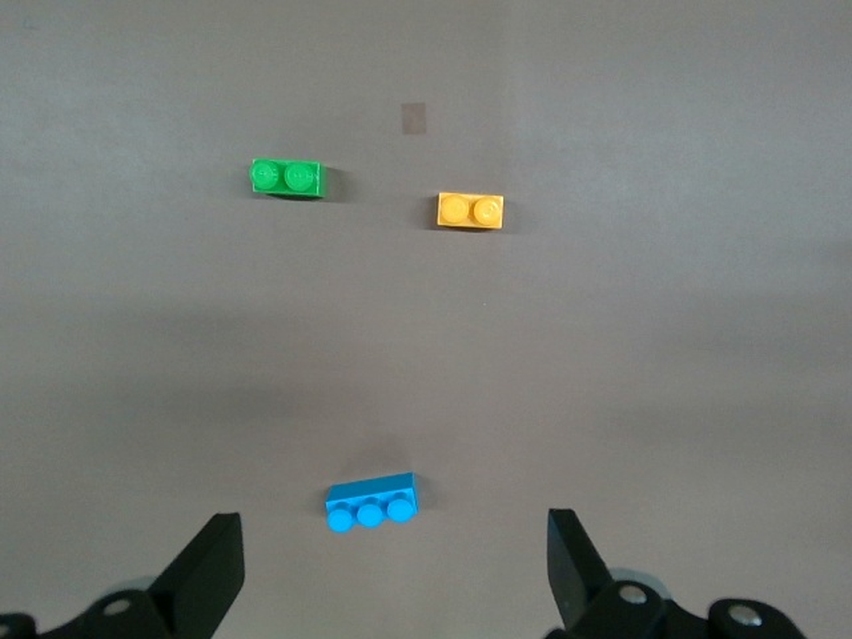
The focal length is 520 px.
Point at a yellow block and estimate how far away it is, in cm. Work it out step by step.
Pixel: (459, 209)
Opposite edges: (439, 209), (502, 212)
Size in the image = √((502 − 439)² + (212 − 209)²) = 63 px
Real size ≈ 6.1 cm
Distance = focal length × real size / size in the image = 520 × 6.1 / 63 = 50.3 cm
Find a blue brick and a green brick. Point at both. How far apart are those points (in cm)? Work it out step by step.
Blue brick: pixel (368, 502), depth ≈ 55.0 cm
Green brick: pixel (297, 179), depth ≈ 47.8 cm
Difference across the image ≈ 33.0 cm
Depth difference = 55.0 − 47.8 = 7.2 cm
Distance = √(difference across the image² + depth difference²) = √(33.0² + 7.2²) = 33.8 cm
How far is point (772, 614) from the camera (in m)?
0.092
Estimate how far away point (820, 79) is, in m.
0.516
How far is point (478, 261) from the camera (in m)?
0.541
